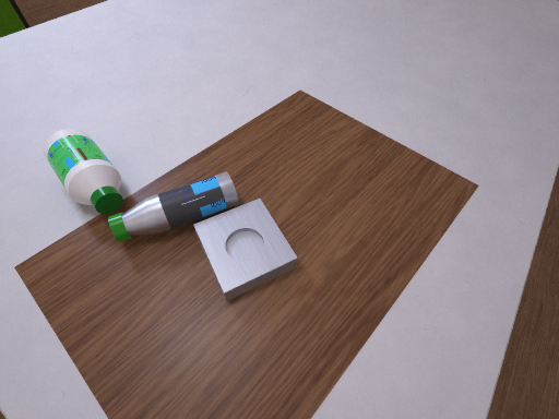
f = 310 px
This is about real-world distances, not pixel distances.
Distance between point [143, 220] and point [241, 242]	10.6 cm
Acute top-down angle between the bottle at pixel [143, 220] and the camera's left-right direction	27 deg
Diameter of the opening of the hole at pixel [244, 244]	4.1 cm
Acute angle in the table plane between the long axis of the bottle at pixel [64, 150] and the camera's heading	44 deg
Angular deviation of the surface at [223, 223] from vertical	90 deg
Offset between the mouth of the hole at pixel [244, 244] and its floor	0.6 cm
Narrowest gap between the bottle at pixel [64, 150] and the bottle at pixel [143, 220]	1.5 cm
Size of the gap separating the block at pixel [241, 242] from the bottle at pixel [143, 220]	0.8 cm
